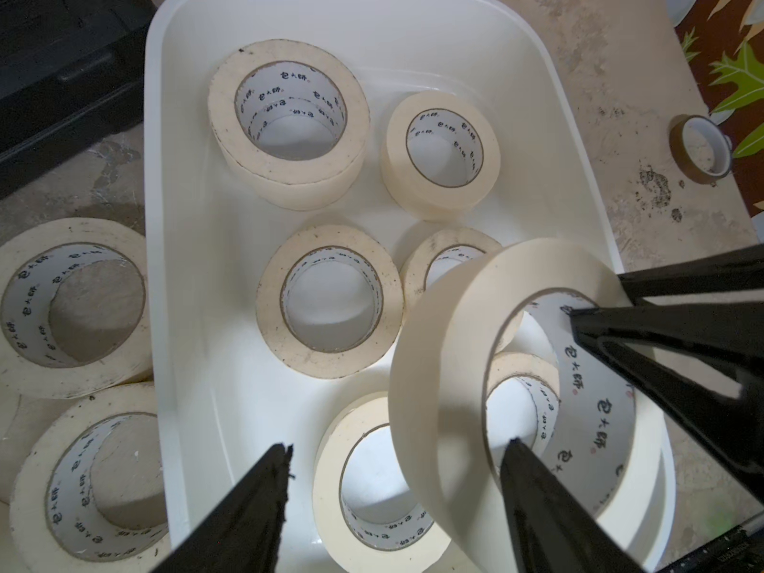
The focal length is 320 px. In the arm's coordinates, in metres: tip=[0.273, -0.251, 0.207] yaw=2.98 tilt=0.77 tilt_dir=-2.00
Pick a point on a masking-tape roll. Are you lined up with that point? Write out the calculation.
Masking-tape roll: pixel (429, 114)
Where the gripper would land if lowered vertically: (352, 409)
Offset right in the image ≈ 0.068 m
Offset up in the image ≈ 0.258 m
Image right, in the arm's axes = (cos(yaw), sin(yaw)) = (cos(2.98), sin(2.98)) = (-0.987, 0.161)
Image up, in the arm's axes = (-sin(yaw), cos(yaw)) = (-0.161, -0.987)
Move = offset right * image right + offset up * image up = 0.068 * (-0.987, 0.161) + 0.258 * (-0.161, -0.987) = (-0.109, -0.244) m
Goal = tip + move = (0.273, -0.251) + (-0.109, -0.244) = (0.164, -0.495) m
Length of the move = sqrt((-0.109)^2 + (-0.244)^2) = 0.267 m
Lined up (within 0.02 m)? 0.267 >= 0.02, so no
